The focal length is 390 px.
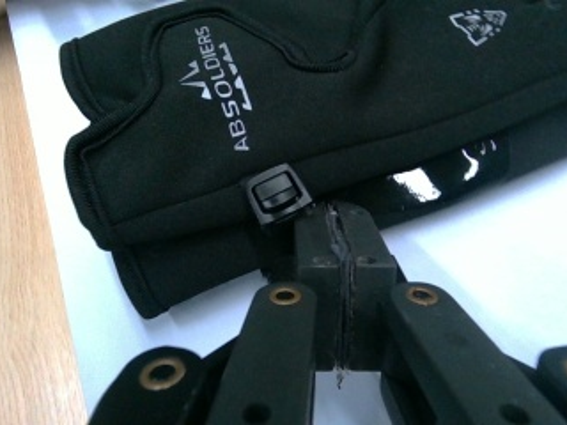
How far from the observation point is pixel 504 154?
111mm

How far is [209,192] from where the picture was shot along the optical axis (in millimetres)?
111

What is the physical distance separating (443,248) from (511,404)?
0.07 metres

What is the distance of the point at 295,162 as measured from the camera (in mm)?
97

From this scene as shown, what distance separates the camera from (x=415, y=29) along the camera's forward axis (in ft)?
0.46

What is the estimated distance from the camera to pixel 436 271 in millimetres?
121

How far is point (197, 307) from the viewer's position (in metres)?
0.12

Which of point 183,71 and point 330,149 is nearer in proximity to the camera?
point 330,149

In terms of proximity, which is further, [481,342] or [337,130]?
[337,130]

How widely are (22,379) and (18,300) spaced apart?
0.03 meters

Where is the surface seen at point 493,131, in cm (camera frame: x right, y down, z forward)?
(6.1, -2.3, 10.9)

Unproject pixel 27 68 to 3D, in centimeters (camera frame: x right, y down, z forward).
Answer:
(-13.5, -7.7, 20.6)

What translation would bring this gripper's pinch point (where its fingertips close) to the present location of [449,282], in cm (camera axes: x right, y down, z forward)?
(4.0, 1.6, 0.7)

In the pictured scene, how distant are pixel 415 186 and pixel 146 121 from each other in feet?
0.28

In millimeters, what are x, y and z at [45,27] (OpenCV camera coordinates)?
(-136, -106, 223)

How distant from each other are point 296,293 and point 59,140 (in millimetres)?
155

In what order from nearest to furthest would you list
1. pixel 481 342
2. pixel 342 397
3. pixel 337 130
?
1. pixel 481 342
2. pixel 342 397
3. pixel 337 130

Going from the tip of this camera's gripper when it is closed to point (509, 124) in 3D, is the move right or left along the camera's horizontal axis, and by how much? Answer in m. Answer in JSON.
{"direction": "right", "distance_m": 0.054}

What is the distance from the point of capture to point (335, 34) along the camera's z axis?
124 mm

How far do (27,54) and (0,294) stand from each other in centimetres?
13.7

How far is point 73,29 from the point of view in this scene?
216mm

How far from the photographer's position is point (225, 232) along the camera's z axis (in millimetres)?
100

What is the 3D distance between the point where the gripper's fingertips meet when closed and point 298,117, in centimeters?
3.8

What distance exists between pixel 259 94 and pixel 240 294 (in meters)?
0.06

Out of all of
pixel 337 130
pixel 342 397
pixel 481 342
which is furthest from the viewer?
pixel 337 130

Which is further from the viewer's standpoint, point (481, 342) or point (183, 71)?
point (183, 71)

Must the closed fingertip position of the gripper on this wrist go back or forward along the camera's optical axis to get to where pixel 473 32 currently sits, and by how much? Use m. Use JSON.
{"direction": "forward", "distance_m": 0.025}
